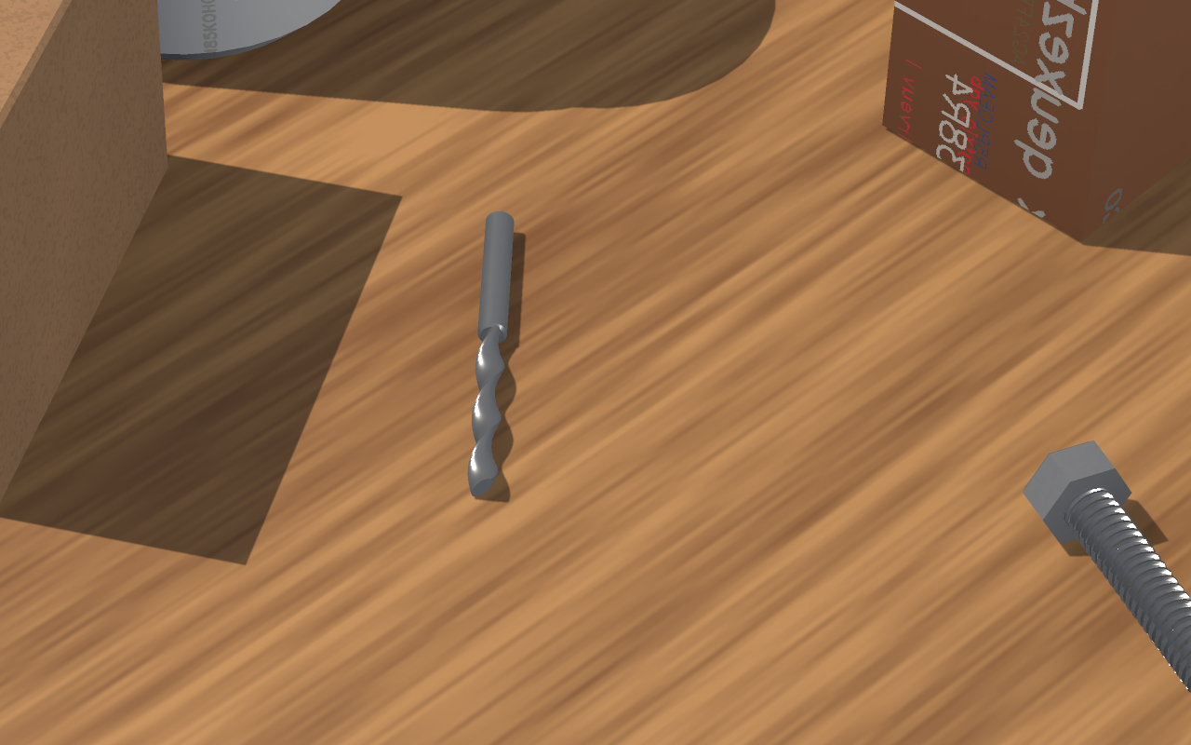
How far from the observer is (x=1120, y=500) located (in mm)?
537

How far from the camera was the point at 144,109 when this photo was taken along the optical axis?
57.3cm

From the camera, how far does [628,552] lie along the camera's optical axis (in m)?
0.535

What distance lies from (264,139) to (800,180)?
0.278 feet

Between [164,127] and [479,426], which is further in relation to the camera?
[164,127]

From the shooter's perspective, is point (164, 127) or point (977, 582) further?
point (164, 127)

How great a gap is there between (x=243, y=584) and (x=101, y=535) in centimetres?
2.2

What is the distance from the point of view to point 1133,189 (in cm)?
59.0

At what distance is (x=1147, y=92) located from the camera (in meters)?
0.576

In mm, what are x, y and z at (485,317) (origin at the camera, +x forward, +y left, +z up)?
(563, 16, 8)

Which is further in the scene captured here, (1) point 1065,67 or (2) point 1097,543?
(1) point 1065,67

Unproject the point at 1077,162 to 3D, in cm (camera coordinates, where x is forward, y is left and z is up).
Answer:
(57.6, -7.3, 3.2)

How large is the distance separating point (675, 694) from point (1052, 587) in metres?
0.057

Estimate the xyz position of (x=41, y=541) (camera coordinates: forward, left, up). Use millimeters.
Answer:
(533, 78, -24)

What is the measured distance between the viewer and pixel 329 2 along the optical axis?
2.008ft

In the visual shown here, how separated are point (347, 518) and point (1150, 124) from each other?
0.141 meters

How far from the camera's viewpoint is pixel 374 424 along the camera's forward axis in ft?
1.811

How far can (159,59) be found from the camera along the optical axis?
576mm

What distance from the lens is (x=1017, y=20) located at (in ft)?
1.869

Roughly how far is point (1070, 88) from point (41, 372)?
0.159m

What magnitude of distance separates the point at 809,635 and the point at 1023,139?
9.9 cm
